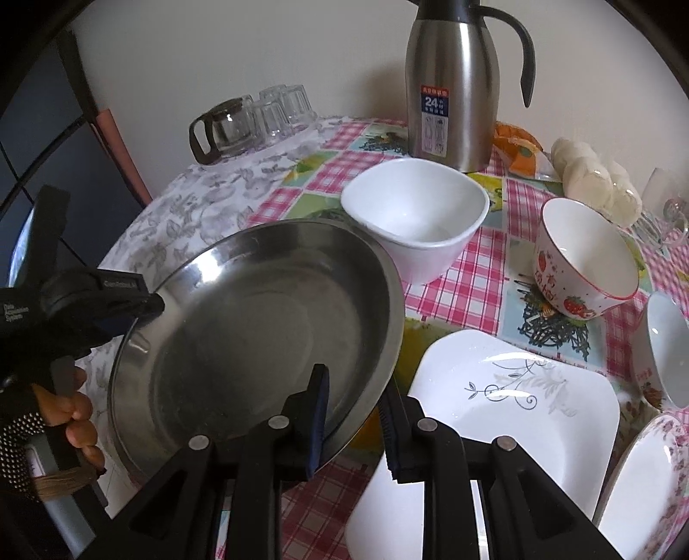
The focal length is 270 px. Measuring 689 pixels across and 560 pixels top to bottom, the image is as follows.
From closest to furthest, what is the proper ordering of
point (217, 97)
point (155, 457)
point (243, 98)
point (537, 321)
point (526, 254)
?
point (155, 457) < point (537, 321) < point (526, 254) < point (243, 98) < point (217, 97)

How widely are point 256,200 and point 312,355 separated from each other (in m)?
0.259

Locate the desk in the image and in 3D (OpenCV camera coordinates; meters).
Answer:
[469,284], at (0.104, -0.016, 0.213)

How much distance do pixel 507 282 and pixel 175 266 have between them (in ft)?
1.223

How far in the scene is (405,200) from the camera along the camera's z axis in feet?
0.810

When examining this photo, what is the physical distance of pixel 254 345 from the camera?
17.7 centimetres

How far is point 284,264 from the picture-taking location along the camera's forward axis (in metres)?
0.205

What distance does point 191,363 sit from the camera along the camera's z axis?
7.16 inches

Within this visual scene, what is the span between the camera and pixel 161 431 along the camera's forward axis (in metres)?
0.144

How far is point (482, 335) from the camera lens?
15.6cm

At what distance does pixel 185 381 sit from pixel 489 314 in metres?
0.251

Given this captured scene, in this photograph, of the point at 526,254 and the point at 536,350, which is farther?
the point at 526,254

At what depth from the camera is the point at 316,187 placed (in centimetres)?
31.3

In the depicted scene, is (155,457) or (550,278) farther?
(550,278)

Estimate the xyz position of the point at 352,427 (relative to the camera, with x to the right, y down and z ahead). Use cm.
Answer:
(0.1, 4.6, 9.1)

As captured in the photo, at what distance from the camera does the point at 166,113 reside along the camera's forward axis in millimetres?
591

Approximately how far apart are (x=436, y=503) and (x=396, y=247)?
16.0 cm

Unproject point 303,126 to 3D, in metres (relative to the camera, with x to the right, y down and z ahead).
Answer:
(-0.091, -0.350, 0.432)
